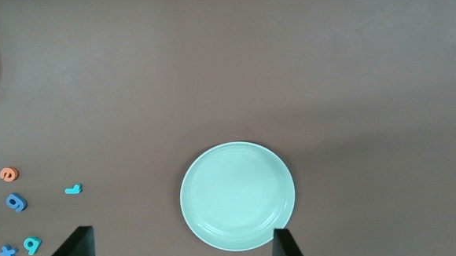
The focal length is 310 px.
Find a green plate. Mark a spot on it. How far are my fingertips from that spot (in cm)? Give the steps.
Where the fingertips would meet: at (186, 235), depth: about 16.4 cm
Green plate: at (238, 190), depth: about 54.1 cm
Forward = object depth - fingertip depth = 54.1 - 16.4 = 37.7 cm
Right of the fingertips: about 6.8 cm
Down from the fingertips: about 5.7 cm
Total distance = sqrt(forward^2 + right^2 + down^2) = sqrt(37.7^2 + 6.8^2 + 5.7^2) = 38.7 cm
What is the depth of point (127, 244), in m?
0.560
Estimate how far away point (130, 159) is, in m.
0.534
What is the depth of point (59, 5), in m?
0.492
